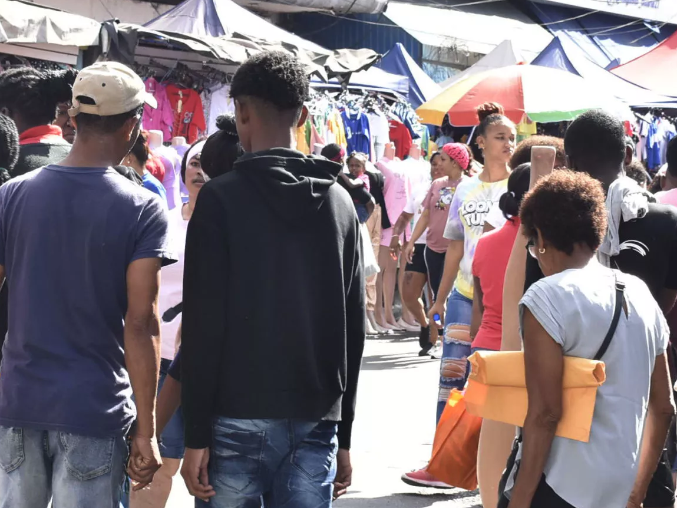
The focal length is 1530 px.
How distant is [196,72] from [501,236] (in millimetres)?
9974

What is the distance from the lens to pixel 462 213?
28.1ft

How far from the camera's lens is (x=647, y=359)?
4485mm

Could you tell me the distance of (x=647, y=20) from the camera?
98.4 feet

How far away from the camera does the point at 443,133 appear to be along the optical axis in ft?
64.9

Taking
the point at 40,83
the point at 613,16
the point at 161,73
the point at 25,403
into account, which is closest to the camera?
the point at 25,403

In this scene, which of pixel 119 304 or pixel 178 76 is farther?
pixel 178 76

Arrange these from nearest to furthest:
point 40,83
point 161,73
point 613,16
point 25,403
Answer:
point 25,403 → point 40,83 → point 161,73 → point 613,16

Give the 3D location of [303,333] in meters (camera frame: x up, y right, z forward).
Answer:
(-0.23, -0.10, 4.36)

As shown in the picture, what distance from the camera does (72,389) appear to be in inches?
170

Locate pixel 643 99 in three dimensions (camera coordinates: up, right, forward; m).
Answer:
(1.81, 3.56, 18.18)

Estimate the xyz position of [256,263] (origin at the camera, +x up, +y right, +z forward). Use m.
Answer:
(-0.03, -0.24, 4.36)

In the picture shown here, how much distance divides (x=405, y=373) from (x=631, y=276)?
864 cm

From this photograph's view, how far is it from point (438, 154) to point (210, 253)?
944 centimetres

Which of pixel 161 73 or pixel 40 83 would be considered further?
pixel 161 73

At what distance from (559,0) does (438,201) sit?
1580 centimetres

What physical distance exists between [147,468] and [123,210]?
2.43ft

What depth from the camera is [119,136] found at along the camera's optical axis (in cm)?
446

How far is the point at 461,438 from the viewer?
5.84 meters

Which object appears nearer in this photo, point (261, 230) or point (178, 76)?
point (261, 230)

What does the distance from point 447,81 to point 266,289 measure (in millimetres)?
19388

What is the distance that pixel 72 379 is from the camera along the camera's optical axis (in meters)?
4.32

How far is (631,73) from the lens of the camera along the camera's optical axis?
19879mm
